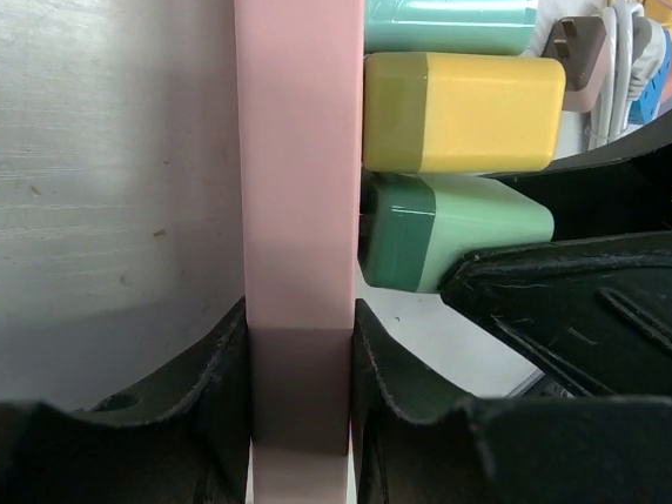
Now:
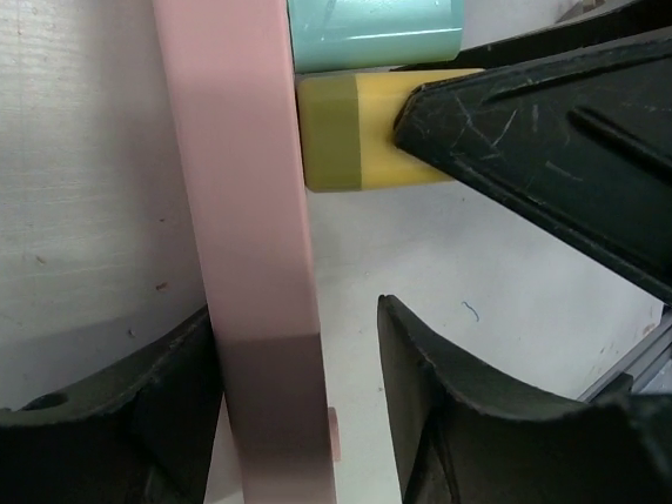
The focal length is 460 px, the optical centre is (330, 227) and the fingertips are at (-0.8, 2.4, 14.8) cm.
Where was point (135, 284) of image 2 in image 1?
[133, 228]
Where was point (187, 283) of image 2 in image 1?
[185, 233]
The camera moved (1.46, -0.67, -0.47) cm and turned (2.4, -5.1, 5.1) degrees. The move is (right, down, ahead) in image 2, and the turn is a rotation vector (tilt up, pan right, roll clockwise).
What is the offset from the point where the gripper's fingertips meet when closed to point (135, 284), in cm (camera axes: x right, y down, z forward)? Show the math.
In image 1: (133, 228)
Lens distortion: small
Without the rotation = (133, 228) rotated by (-2.4, 5.1, -5.1) degrees = (181, 262)
Shift in x = 181 - 135 = 46 px
Pixels from centre = 181 - 330 = -149 px
Depth = (focal length · move right - pixels from centre · move ahead) / shift = (460 · 1.46 - (-149) · (-0.47)) / 46 = (671.6 - 70.03) / 46 = 601.57 / 46 = 13.1 cm
Right of the camera = (x - centre x) · depth / focal length = (135 - 330) · 13.1 / 460 = -5.6 cm
Down from the camera = (y - centre y) · depth / focal length = (284 - 227) · 13.1 / 460 = 1.6 cm
Offset = (right, down, depth) - fingertips = (-5.6, 1.6, 13.1) - (-0.8, 2.4, 14.8) = (-4.8, -0.8, -1.7) cm
Between the fingers? maybe
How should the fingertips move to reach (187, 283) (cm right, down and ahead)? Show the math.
In image 1: (185, 233)
Lens distortion: small
Without the rotation = (185, 233) rotated by (-2.4, 5.1, -5.1) degrees = (231, 263)
Shift in x = 231 - 187 = 44 px
Pixels from centre = 231 - 330 = -99 px
Depth = (focal length · move right - pixels from centre · move ahead) / shift = (460 · 1.46 - (-99) · (-0.47)) / 44 = (671.6 - 46.53) / 44 = 625.07 / 44 = 14.2 cm
Right of the camera = (x - centre x) · depth / focal length = (187 - 330) · 14.2 / 460 = -4.4 cm
Down from the camera = (y - centre y) · depth / focal length = (283 - 227) · 14.2 / 460 = 1.7 cm
Offset = (right, down, depth) - fingertips = (-4.4, 1.7, 14.2) - (-0.8, 2.4, 14.8) = (-3.6, -0.7, -0.6) cm
Between the fingers? maybe
